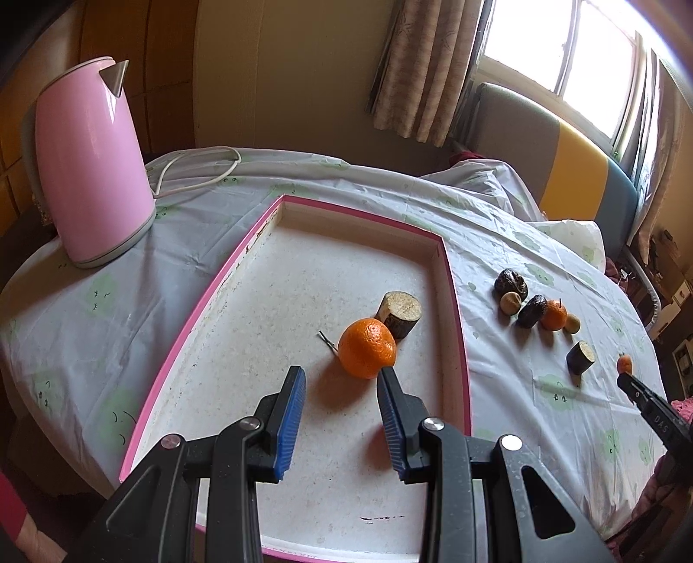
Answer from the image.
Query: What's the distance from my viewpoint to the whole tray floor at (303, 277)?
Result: It's 0.236 m away.
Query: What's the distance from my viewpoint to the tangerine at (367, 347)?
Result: It's 0.159 m away.
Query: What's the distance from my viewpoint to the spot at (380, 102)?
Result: It's 0.845 m away.
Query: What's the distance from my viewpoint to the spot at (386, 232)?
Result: It's 0.284 m away.
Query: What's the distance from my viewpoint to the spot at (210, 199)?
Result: It's 0.311 m away.
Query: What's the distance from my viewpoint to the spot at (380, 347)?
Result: It's 0.162 m away.
